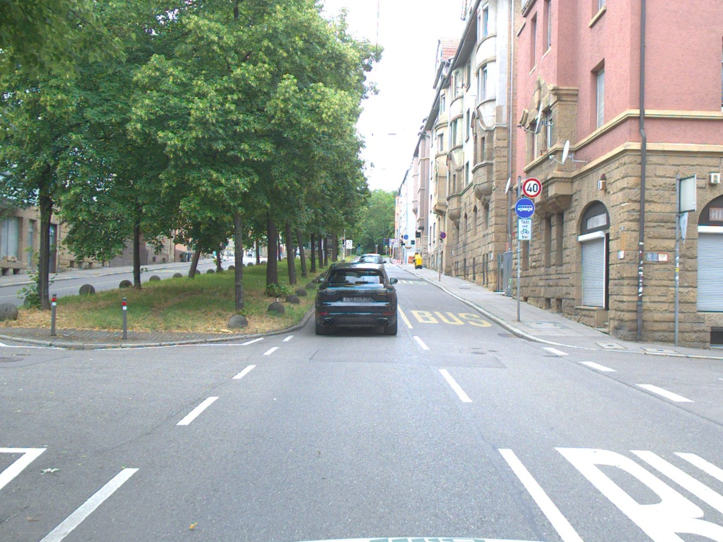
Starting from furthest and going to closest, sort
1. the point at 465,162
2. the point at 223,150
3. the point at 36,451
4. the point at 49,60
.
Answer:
the point at 465,162
the point at 223,150
the point at 36,451
the point at 49,60

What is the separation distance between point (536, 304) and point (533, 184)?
22.2ft

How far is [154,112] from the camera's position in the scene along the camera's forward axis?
16383mm

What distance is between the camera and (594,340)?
18.2 meters

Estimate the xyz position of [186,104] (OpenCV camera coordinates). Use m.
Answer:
(-3.96, -3.60, 16.75)

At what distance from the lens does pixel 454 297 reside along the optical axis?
3342 centimetres

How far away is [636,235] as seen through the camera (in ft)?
59.6

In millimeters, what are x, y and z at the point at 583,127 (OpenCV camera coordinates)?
(6875, -4233, 22428)

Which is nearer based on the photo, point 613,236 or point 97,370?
point 97,370

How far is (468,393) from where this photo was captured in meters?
9.37

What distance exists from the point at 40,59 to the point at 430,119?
70.0 meters

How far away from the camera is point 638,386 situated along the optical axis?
1061 cm

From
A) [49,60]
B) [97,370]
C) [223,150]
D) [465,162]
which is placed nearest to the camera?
[49,60]

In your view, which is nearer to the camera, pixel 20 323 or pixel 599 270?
pixel 20 323

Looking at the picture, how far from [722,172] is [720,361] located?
5.28 m

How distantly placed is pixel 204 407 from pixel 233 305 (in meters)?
12.9

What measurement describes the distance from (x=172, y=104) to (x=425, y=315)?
439 inches

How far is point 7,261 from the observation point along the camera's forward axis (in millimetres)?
38398

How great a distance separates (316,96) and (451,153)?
35.1 metres

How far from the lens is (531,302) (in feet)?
93.8

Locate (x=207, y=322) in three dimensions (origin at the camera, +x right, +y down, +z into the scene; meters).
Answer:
(-3.81, 1.21, 18.34)

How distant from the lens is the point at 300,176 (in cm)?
1843

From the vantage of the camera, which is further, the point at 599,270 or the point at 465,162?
the point at 465,162
